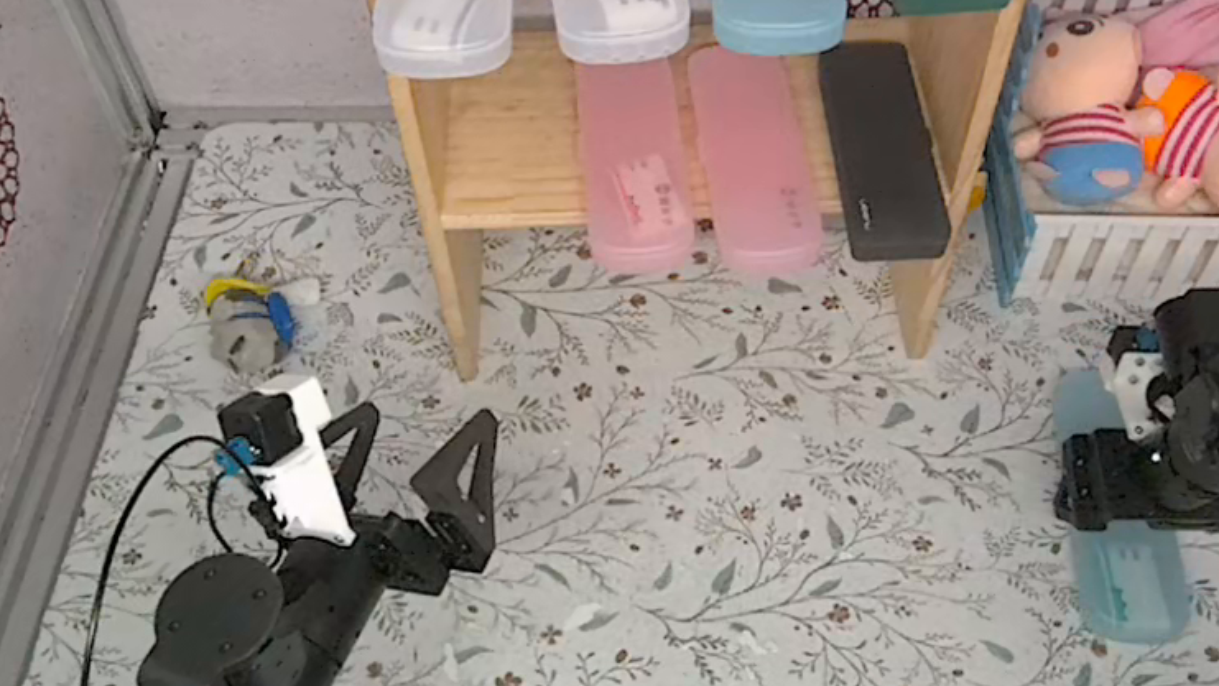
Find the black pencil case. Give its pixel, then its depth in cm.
(889, 170), 89.6 cm
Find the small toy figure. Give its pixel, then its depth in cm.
(250, 328), 101.8 cm
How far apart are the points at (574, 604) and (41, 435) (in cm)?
50.4
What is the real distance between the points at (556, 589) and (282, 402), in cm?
36.5
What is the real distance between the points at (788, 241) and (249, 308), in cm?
47.5
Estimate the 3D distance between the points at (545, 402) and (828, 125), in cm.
33.4
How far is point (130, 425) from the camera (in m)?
1.01
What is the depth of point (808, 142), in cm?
92.0
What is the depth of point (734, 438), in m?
1.01
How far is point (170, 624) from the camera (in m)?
0.56
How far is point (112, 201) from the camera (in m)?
1.24
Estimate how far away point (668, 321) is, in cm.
108.6
